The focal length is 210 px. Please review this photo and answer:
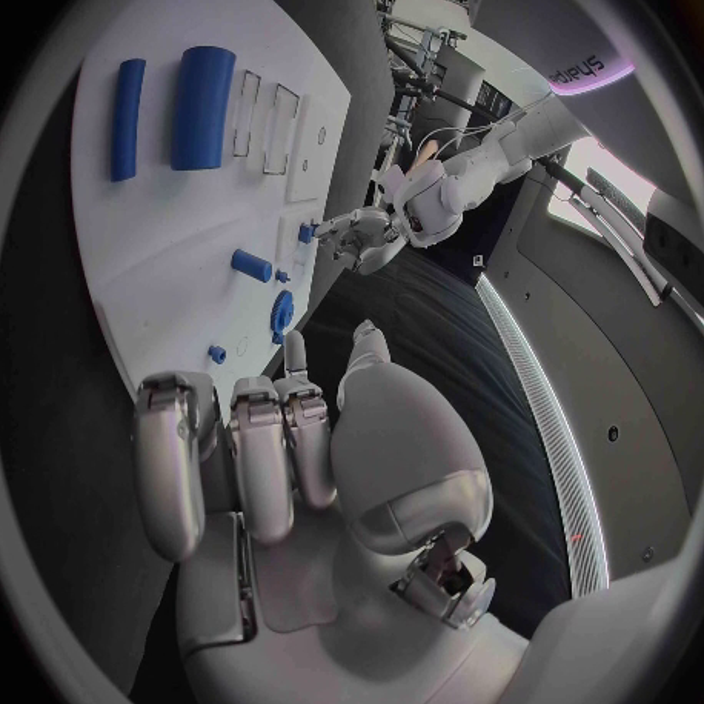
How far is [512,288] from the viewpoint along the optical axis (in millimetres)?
2055

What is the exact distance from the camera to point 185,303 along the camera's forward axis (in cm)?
11.6

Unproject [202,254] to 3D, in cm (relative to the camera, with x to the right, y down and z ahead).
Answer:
(-10.6, -5.6, 11.9)

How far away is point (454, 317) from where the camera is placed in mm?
1768

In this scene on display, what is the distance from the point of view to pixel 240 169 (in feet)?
0.424

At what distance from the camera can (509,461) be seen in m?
0.913

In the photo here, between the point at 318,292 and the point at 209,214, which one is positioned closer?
the point at 209,214

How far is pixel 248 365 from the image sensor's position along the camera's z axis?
267 millimetres

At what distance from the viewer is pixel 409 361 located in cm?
109.9

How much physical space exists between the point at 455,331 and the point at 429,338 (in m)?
0.436

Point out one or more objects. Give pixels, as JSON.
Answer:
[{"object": "thick cylinder", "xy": [202, 105]}]

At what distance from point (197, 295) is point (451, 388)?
3.960 feet

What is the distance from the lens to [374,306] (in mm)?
1318

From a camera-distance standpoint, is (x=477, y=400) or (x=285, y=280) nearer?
(x=285, y=280)

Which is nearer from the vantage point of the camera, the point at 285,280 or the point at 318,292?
the point at 285,280

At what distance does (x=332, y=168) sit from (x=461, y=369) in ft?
4.200

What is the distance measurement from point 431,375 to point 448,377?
0.507 ft

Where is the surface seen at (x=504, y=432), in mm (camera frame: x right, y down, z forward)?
(948, 397, 1045)
